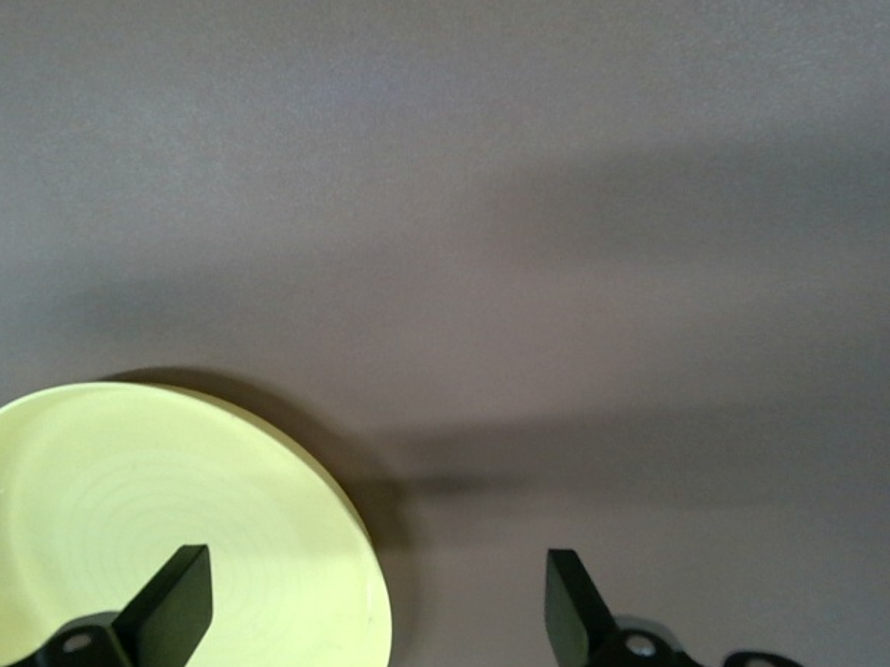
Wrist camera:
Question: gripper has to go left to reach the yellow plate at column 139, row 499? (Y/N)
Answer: Y

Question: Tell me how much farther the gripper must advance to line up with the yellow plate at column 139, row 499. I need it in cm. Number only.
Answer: 5.9

